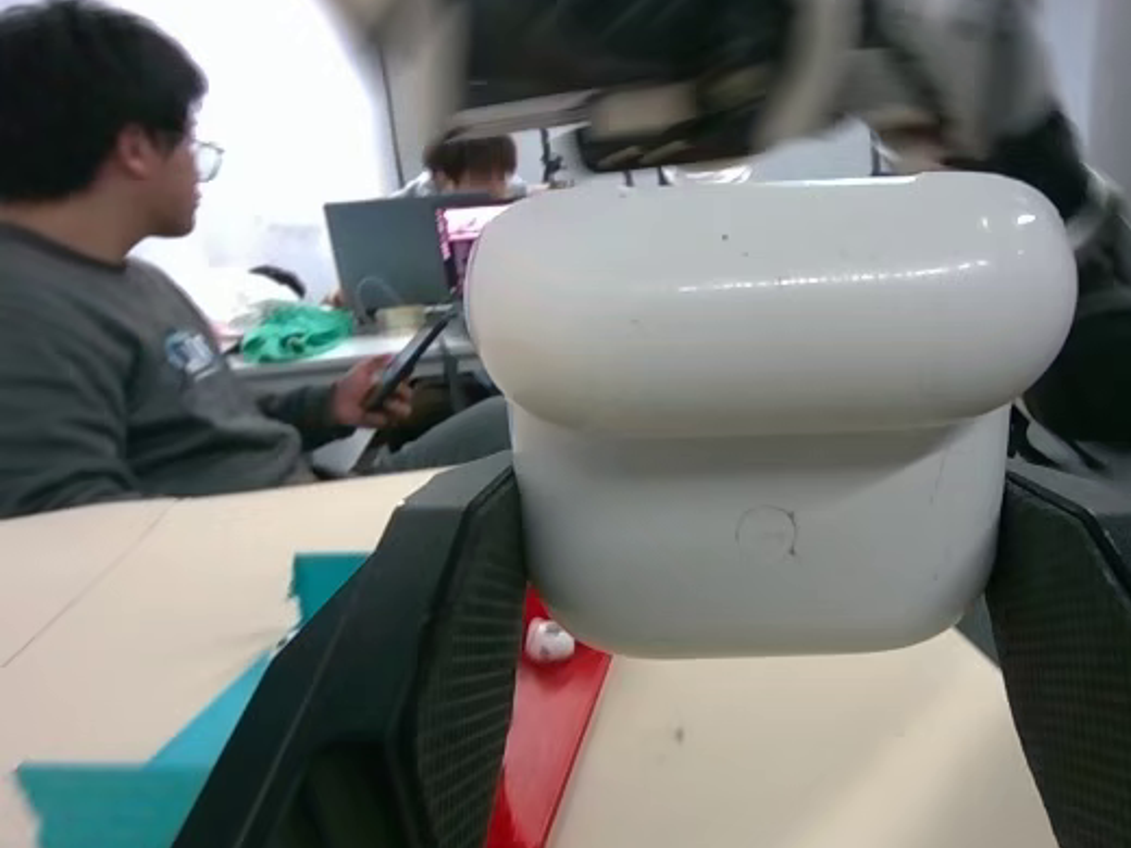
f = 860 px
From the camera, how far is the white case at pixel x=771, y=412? Approx. 7.7 cm
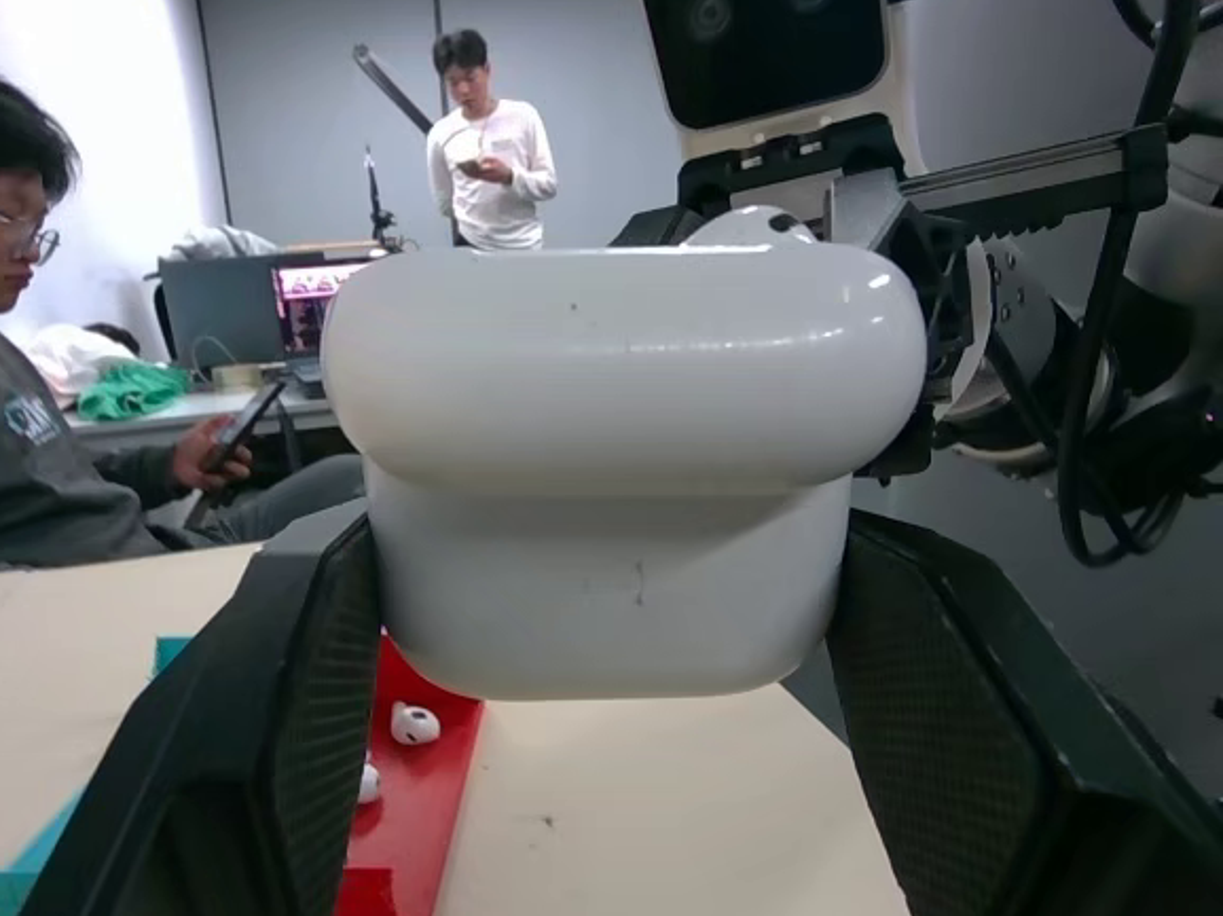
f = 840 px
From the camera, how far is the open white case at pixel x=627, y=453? Approx. 7.4 cm
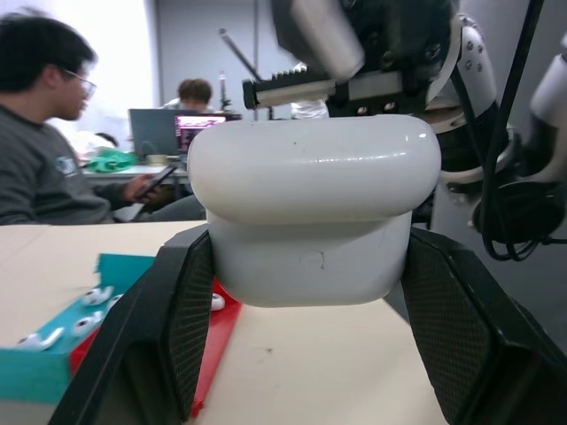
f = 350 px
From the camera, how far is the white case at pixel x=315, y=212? Approx. 7.6 cm
